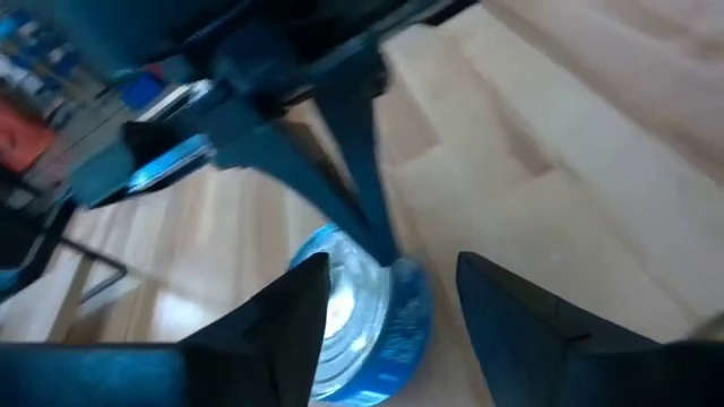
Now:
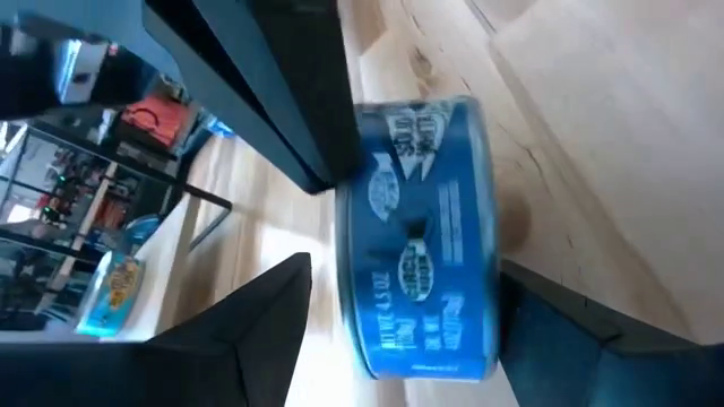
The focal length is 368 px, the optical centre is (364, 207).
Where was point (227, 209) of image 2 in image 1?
[121, 272]
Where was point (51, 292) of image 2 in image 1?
out of view
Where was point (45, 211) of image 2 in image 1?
out of view
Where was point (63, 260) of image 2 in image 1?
out of view
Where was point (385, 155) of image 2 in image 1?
moved
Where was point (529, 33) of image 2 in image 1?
[418, 170]
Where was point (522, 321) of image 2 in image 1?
on the gripper
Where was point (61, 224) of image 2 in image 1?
out of view
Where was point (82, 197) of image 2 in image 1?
out of view
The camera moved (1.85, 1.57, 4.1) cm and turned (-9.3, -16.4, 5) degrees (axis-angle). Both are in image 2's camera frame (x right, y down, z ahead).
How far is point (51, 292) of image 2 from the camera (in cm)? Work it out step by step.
Same point in image 1: out of view, so can't triangulate
Estimated depth ~ 321.3 cm
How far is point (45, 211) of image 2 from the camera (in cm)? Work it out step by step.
Same point in image 1: out of view, so can't triangulate
Estimated depth ~ 328.4 cm
